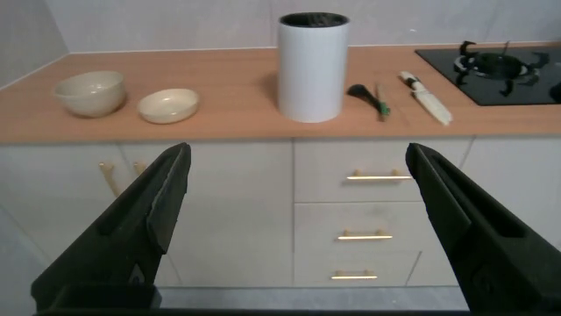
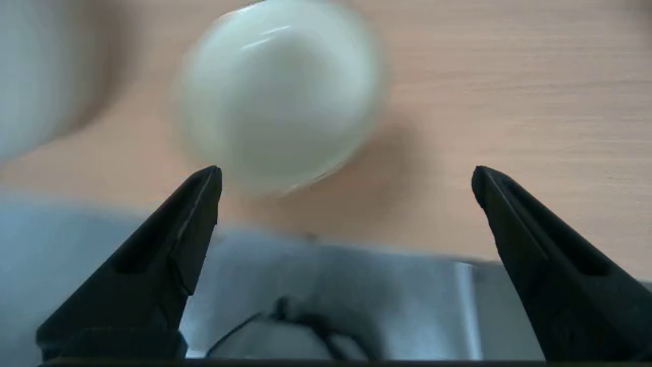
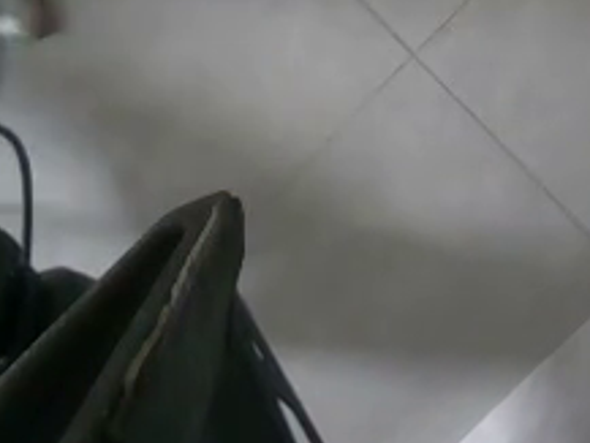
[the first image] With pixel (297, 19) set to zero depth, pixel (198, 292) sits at fifty-one centimetres.
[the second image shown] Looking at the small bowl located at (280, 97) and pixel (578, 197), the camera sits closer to pixel (578, 197).
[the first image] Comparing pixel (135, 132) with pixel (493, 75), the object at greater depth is pixel (493, 75).
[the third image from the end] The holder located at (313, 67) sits fifty-three centimetres from the camera.
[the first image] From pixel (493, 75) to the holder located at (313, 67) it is sixty centimetres.
